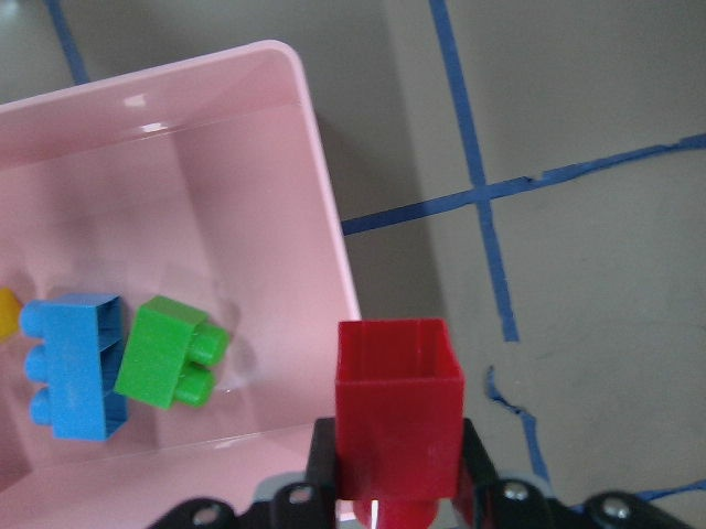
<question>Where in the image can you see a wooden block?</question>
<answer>I don't see any wooden block in this image.</answer>
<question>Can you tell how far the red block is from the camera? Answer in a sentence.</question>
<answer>It's roughly 4.9 inches from the lens.</answer>
